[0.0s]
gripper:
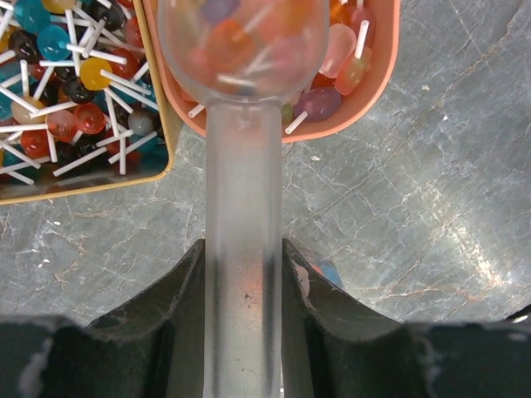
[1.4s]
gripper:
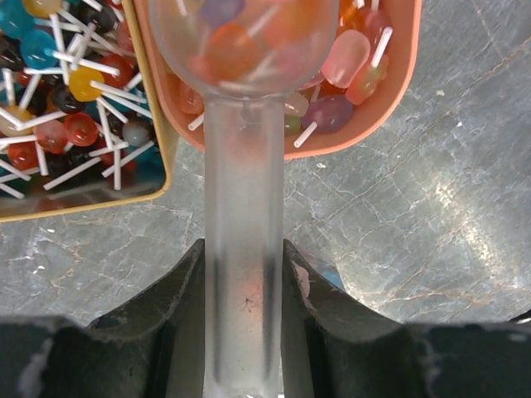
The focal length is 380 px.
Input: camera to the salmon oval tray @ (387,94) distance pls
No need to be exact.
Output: 16 cm.
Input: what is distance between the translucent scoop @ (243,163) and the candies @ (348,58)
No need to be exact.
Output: 7 cm.
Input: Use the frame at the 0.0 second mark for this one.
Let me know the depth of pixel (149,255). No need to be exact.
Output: 25 cm.
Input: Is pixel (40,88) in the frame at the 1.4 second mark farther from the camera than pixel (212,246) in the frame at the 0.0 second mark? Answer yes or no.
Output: Yes.
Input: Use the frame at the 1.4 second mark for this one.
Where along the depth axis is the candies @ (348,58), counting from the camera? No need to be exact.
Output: 16 cm.
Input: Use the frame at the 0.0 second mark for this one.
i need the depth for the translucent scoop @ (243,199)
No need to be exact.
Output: 12 cm.
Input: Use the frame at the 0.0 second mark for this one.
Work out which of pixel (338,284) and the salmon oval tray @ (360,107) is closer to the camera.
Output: The salmon oval tray @ (360,107).
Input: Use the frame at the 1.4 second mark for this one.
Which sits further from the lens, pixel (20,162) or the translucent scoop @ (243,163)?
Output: Pixel (20,162).
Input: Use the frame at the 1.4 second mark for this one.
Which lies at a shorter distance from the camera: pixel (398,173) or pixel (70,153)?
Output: Pixel (70,153).
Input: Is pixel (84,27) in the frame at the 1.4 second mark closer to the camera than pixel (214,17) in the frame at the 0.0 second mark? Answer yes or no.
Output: No.
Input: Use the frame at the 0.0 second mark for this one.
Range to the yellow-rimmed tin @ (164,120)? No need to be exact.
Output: 16 cm.
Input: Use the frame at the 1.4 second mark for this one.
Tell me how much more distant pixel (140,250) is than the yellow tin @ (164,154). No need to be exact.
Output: 9 cm.
